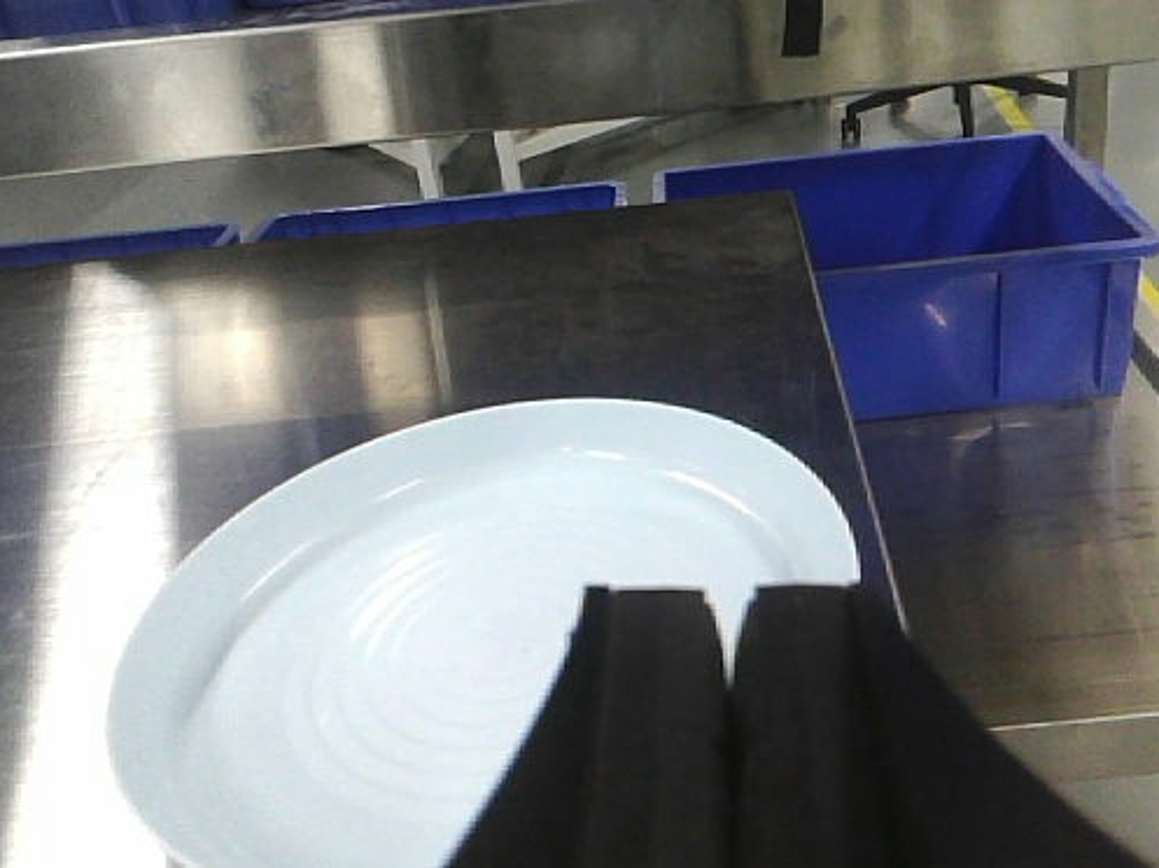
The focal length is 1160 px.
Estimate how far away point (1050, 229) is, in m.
1.174
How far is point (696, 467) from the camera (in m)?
0.345
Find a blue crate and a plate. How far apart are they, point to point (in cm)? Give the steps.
Blue crate: at (980, 262), depth: about 102.3 cm
Plate: at (336, 673), depth: about 29.8 cm
Difference in the image plane: about 36.2 cm
Depth difference = 102.3 - 29.8 = 72.5 cm
Straight-line distance = sqrt(difference in the image plane^2 + depth difference^2) = sqrt(36.2^2 + 72.5^2) = 81.0 cm
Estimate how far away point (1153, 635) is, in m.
0.894
